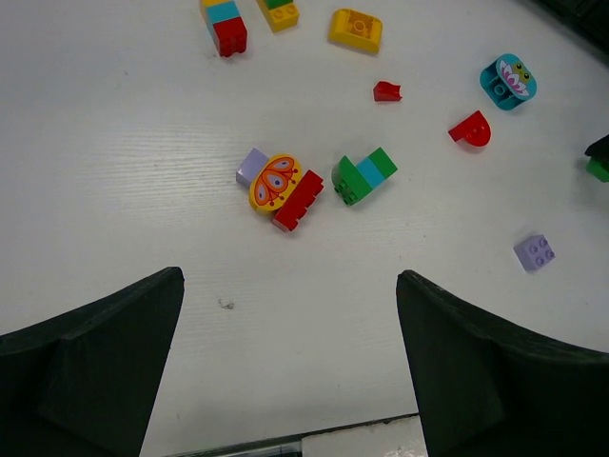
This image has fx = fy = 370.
Tell me how far into the scene the purple block seen at (534,252) sits, measured from the camera. In cm, please.
Answer: Approx. 43.0 centimetres.
Along the gripper's forward direction, how far do the fingertips have left to the green brick seen at (382,161)? In cm, please.
Answer: Approx. 23.0 centimetres.
Compute the depth of the small red lego seen at (474,129) in camera coordinates. In cm, please.
Answer: Approx. 43.8 centimetres.
